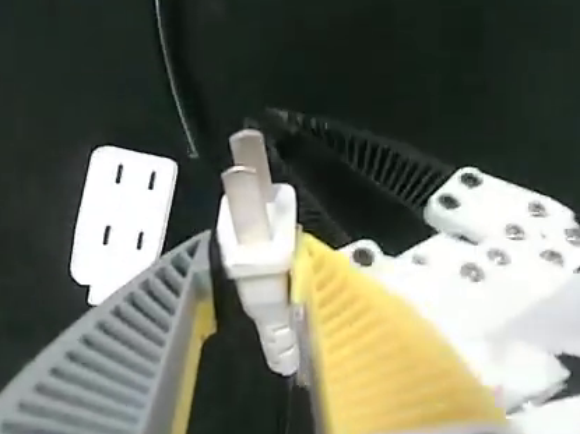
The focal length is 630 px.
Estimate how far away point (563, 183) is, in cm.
30.1
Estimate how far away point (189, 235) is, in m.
0.25
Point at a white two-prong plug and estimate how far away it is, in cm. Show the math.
Location: (259, 210)
Edges: (221, 252), (294, 252)
Apparent span = 294 - 221 = 73 px
True span ≈ 1.4 cm
Depth = focal length × true span / apparent span = 630 × 1.4 / 73 = 12.1 cm
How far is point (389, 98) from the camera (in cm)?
28.0
